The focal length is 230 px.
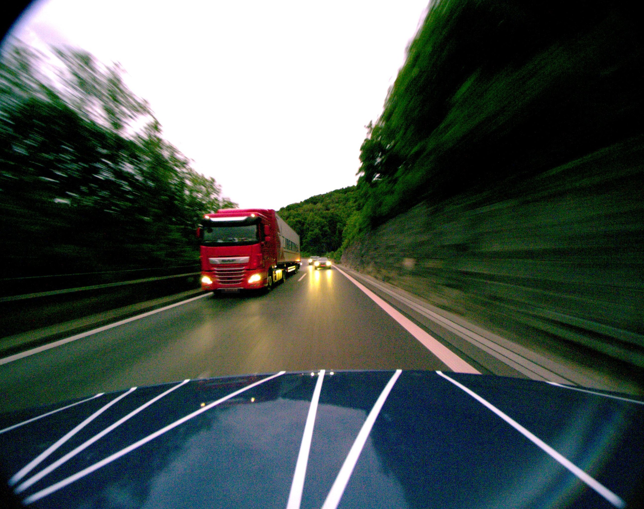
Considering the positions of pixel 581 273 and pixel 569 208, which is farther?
pixel 569 208

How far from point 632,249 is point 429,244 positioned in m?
5.42

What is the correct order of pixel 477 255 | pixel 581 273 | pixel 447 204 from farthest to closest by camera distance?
pixel 447 204, pixel 477 255, pixel 581 273

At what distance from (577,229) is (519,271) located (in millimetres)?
985

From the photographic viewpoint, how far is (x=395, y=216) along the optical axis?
557 inches

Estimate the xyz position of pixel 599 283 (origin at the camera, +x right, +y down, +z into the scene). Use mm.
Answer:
(3530, 334, 2890)

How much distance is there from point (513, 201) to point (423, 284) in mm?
3395

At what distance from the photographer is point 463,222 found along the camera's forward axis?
20.9 feet

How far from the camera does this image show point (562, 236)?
11.5 feet

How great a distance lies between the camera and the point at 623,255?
2.74 metres

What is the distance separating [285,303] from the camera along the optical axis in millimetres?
8048

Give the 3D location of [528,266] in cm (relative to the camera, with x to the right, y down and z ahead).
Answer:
(358, 16, 394)

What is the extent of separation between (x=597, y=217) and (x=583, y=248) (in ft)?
1.48

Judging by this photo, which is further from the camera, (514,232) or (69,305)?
(69,305)

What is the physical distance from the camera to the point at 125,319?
20.5 feet

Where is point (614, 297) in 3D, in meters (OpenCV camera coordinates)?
(3.42, 0.47, 2.66)

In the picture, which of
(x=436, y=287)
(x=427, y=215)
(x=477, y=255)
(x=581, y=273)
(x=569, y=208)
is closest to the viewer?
(x=581, y=273)

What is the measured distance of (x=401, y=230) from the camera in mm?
12017

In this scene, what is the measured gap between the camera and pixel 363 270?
18275mm

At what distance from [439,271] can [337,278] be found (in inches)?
365

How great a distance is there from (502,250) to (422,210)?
5.63 m

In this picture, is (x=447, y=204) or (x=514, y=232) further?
(x=447, y=204)

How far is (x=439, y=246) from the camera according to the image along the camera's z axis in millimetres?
7279
